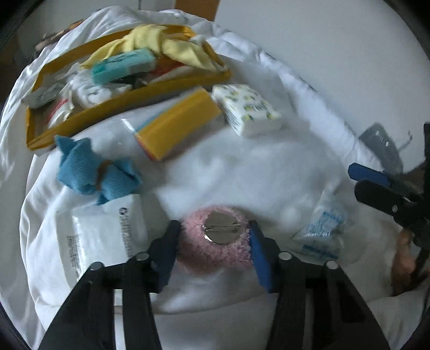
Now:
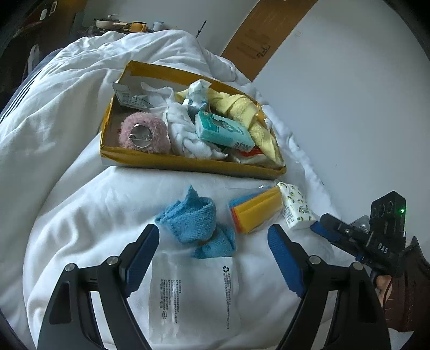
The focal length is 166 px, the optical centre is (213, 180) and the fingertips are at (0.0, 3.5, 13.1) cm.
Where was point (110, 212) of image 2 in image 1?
[40, 191]
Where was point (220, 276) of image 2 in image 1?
[117, 221]
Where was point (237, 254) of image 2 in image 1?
[151, 189]
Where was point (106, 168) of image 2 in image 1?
[47, 157]
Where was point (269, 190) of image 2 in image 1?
[188, 97]
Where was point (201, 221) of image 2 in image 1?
[74, 165]
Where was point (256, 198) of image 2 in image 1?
[166, 113]
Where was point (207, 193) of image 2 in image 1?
[110, 132]
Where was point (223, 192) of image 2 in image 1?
[129, 123]
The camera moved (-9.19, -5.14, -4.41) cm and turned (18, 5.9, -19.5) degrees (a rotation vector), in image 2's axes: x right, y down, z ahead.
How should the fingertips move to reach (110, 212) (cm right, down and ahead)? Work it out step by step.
Same point in image 1: (40, 191)
Lens distortion: too large to triangulate
Depth by eye: about 12.5 cm
Right of the camera: about -9.2 cm
Down from the camera: about 2.9 cm
Offset = (right, down, depth) - fingertips = (-9.2, 2.9, 12.5) - (0.0, 3.5, 13.1) = (-9.2, -0.6, -0.6) cm
Would the fingertips close on that exact spot? no
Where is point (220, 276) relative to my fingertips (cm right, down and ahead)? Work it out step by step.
Same point in image 1: (117, 221)
Lens distortion: too large to triangulate
Depth by eye: about 12.3 cm
Right of the camera: about 0.6 cm
Down from the camera: about 8.1 cm
Offset = (right, down, depth) - fingertips = (0.6, 8.1, 12.3) - (0.0, 3.5, 13.1) = (0.6, 4.6, -0.8) cm
Would the fingertips close on that exact spot? no
